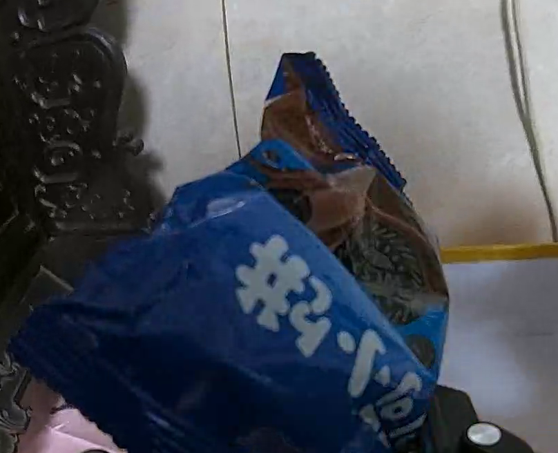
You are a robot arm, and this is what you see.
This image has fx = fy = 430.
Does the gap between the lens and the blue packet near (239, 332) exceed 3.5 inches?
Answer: No
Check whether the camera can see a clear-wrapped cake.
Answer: No
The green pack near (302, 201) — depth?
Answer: No green pack in view, so I can't say.
